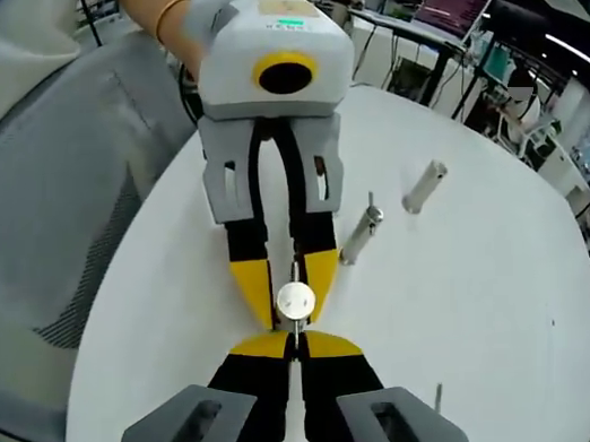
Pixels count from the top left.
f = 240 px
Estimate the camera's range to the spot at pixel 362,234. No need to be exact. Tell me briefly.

Roughly 16 centimetres.

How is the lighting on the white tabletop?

Bright and fairly even

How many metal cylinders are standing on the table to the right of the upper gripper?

There are two metal cylinders there.

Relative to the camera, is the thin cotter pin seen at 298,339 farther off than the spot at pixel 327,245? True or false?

false

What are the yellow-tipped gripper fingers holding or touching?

A small metal part with a thin pin

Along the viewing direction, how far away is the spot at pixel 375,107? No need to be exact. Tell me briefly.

About 39 centimetres from the camera.

